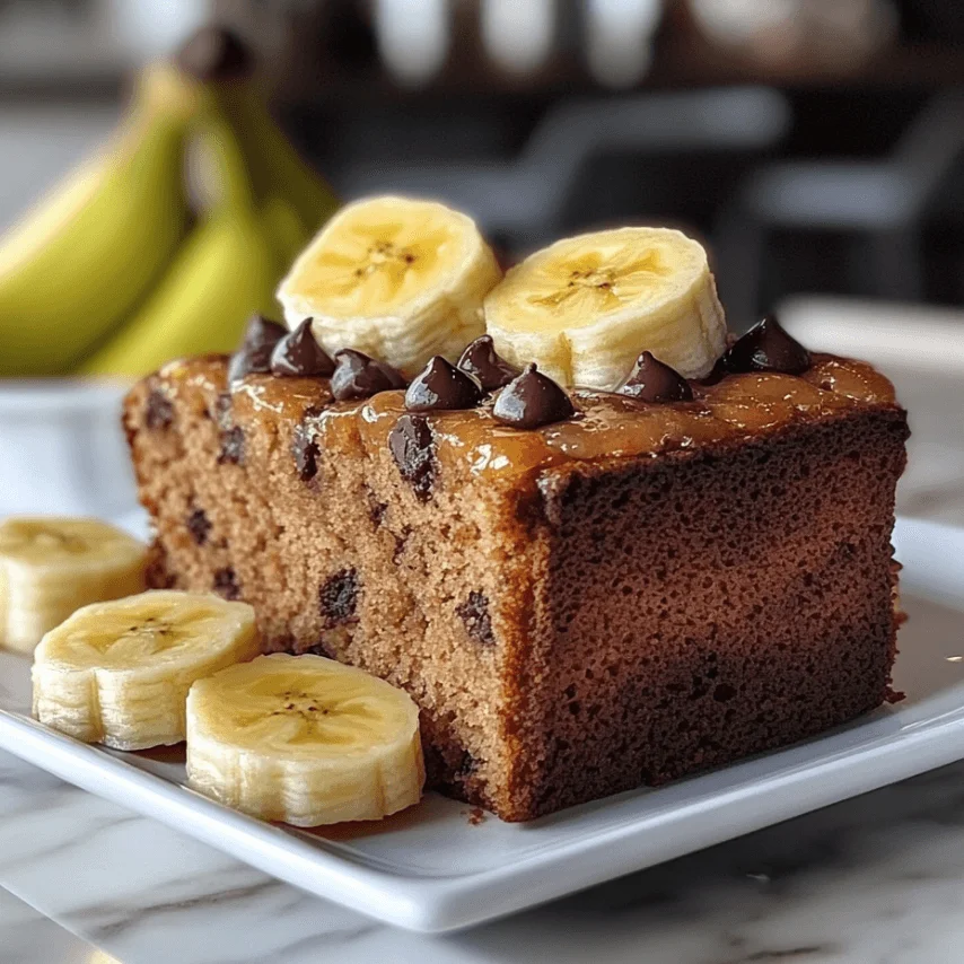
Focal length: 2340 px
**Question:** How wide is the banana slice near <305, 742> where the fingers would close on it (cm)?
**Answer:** 3.1cm

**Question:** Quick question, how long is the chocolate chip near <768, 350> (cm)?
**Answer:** 1.2cm

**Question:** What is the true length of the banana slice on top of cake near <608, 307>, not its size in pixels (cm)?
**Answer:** 3.4cm

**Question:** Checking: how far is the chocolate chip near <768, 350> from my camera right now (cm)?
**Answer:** 34.8cm

